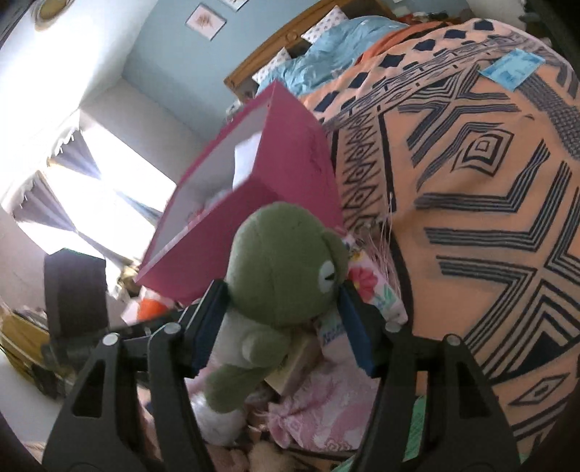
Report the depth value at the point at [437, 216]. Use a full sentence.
In this image, the depth of the point at [437, 216] is roughly 0.131 meters.
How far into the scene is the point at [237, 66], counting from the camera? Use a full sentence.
The point at [237, 66] sits 1.866 meters from the camera.
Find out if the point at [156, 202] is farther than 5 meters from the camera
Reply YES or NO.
NO
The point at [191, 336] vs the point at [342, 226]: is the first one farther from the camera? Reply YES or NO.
NO
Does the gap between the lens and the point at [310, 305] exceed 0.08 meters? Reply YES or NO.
YES
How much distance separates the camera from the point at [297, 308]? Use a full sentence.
The z-distance from the camera to the point at [297, 308] is 0.101 meters.
